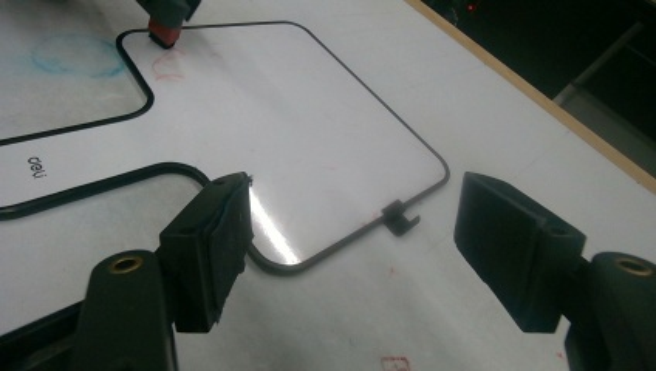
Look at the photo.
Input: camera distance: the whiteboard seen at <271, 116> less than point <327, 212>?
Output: no
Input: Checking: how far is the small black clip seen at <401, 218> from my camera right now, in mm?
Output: around 203 mm
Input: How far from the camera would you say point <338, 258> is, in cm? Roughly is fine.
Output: around 17 cm
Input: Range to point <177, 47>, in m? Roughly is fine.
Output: around 0.24 m
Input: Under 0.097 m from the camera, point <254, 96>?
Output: no
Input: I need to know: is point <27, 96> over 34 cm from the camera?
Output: no
